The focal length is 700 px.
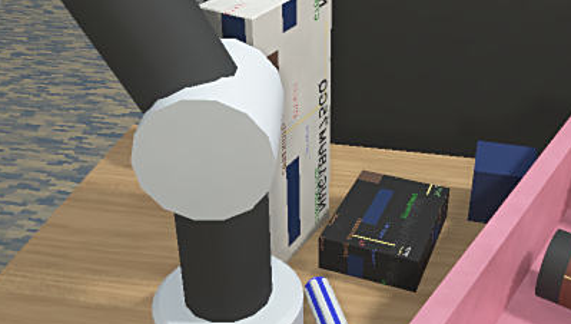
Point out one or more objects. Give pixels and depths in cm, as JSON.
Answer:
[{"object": "box", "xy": [385, 230], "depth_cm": 46.8}, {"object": "block", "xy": [497, 177], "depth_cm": 49.2}]

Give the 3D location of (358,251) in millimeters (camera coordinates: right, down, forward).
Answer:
(48, 58, 457)

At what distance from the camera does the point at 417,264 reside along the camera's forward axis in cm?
44.2

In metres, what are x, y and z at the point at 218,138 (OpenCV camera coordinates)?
(-0.030, -0.011, 0.318)

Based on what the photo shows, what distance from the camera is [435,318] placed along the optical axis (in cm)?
33.1

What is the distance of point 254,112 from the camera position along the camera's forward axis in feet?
1.041

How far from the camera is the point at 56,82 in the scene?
262.0cm

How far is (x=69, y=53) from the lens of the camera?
2.842 metres

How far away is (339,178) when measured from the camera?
22.53 inches

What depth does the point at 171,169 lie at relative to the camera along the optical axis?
32.8cm

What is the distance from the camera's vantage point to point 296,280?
0.420 m
